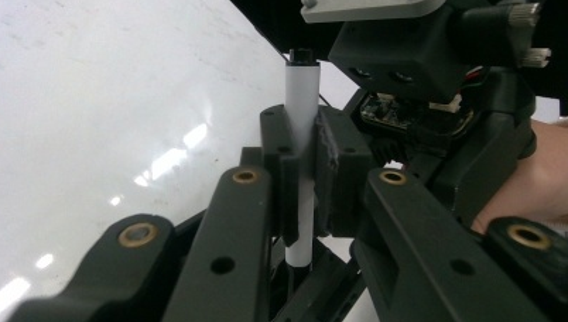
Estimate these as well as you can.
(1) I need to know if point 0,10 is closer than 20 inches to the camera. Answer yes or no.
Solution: Yes
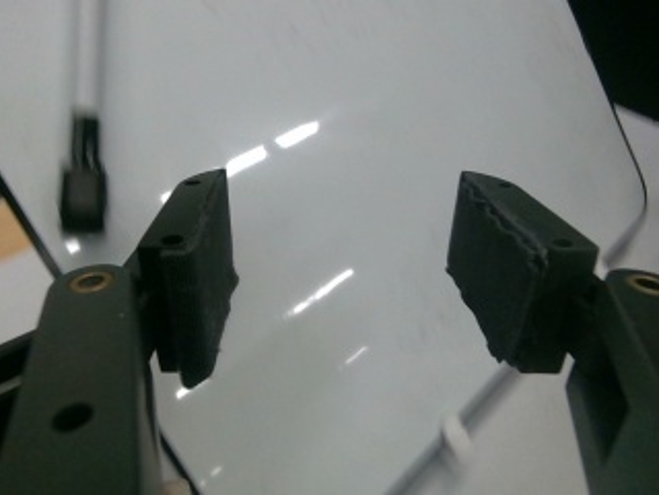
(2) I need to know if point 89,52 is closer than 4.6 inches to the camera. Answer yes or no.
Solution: No
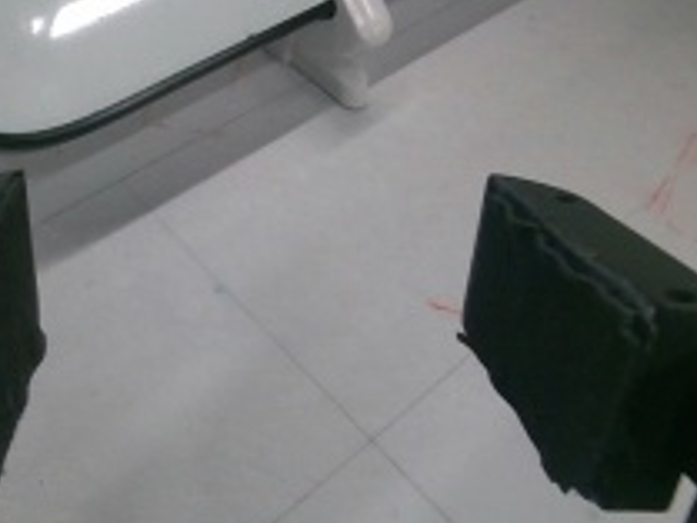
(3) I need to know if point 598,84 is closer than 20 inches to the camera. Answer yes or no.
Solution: Yes
